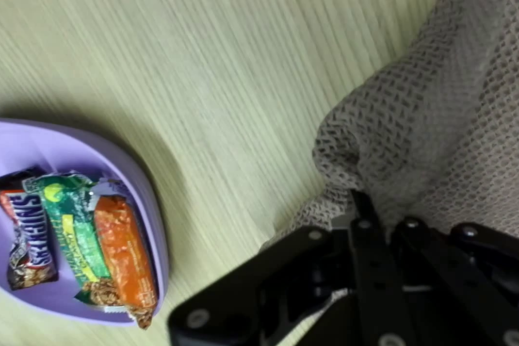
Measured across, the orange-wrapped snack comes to 28 millimeters.
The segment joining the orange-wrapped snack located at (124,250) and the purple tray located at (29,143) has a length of 114 millimeters.
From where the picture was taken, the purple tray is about 266 millimeters away.
